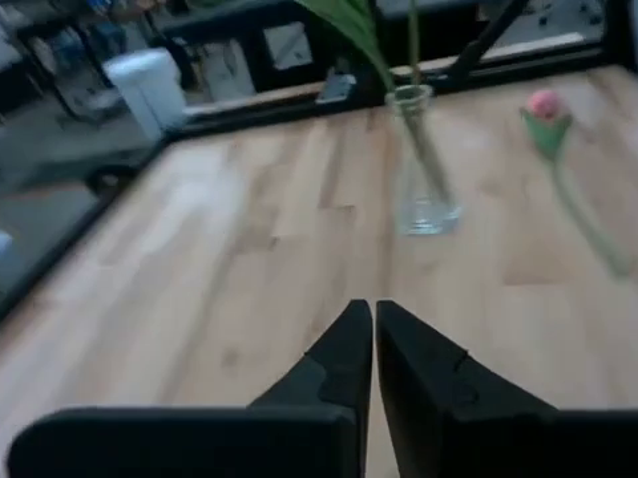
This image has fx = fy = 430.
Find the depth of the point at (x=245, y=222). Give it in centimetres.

approximately 50.4 cm

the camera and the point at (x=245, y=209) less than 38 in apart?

yes

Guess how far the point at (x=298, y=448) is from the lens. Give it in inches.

approximately 1.4 in

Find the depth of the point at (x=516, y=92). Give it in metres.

approximately 0.608 m

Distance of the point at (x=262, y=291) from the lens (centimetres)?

approximately 39.8 cm

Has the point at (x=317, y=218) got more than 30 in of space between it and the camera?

no

